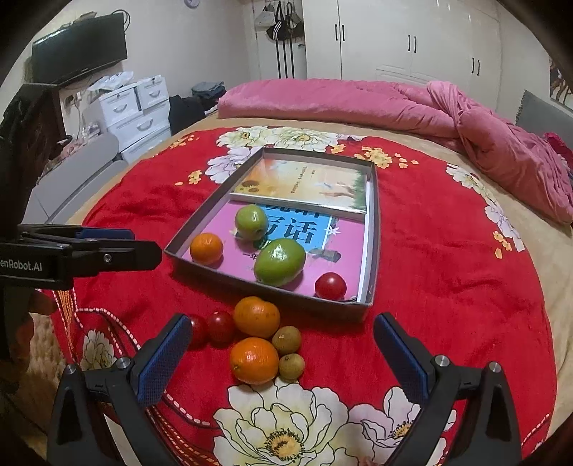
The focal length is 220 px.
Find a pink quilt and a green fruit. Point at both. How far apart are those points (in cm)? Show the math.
Pink quilt: at (438, 112), depth ≈ 51.6 cm
Green fruit: at (279, 262), depth ≈ 20.4 cm
Offset in the image plane ≈ 74.6 cm
Depth offset = 51.6 - 20.4 = 31.2 cm
Distance = sqrt(offset in the image plane^2 + depth offset^2) = sqrt(74.6^2 + 31.2^2) = 80.9 cm
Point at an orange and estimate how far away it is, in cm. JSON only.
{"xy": [253, 356], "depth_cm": 15.7}
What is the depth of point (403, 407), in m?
0.126
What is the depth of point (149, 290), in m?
0.225
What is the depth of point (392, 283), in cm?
21.7
